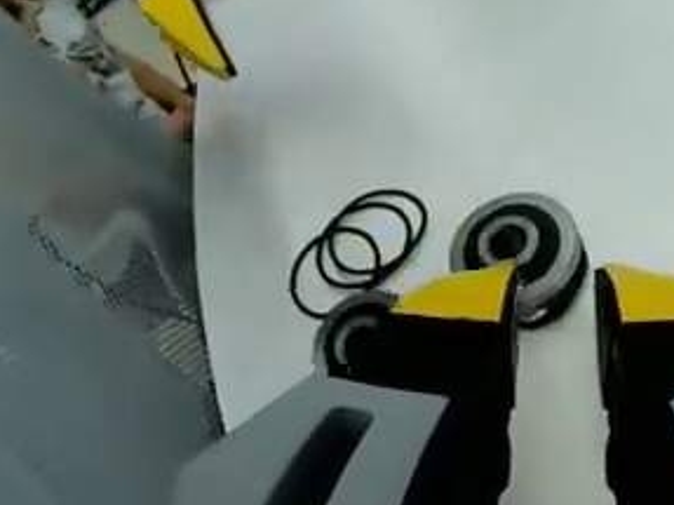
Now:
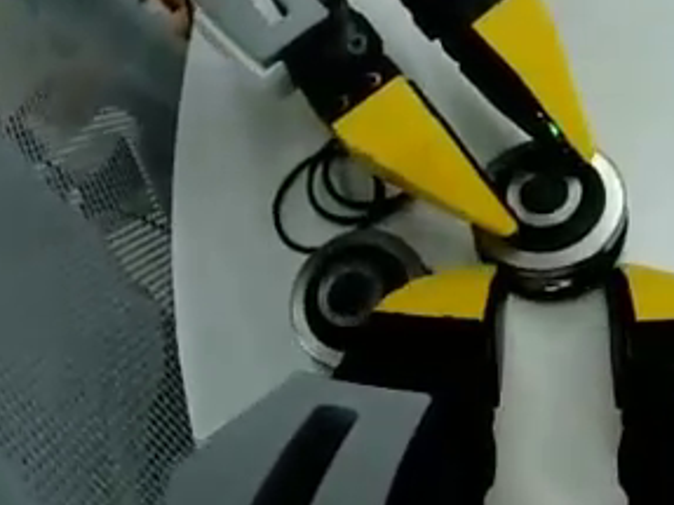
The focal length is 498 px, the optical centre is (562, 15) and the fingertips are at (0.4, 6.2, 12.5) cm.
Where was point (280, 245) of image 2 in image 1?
[298, 312]
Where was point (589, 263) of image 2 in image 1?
[557, 296]
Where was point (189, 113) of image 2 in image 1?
[201, 197]
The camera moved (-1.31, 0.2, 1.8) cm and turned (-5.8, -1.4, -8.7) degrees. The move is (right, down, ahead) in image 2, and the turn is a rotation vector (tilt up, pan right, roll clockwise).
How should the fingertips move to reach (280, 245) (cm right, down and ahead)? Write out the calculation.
In image 1: (298, 312)
Lens distortion: too large to triangulate
Depth by eye ≈ 13.5 cm
Right of the camera ≈ -9.5 cm
Down from the camera ≈ 7.7 cm
Offset = (right, down, depth) - fingertips = (-9.5, 7.7, 13.5) - (0.4, 6.2, 12.5) = (-9.9, 1.5, 1.0) cm
Would the fingertips close on that exact spot? no
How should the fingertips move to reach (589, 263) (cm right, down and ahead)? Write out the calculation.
In image 1: (557, 296)
Lens distortion: too large to triangulate
Depth by eye ≈ 10.9 cm
Right of the camera ≈ 0.6 cm
Down from the camera ≈ 6.0 cm
Offset = (right, down, depth) - fingertips = (0.6, 6.0, 10.9) - (0.4, 6.2, 12.5) = (0.2, -0.2, -1.6) cm
Would the fingertips close on that exact spot? yes
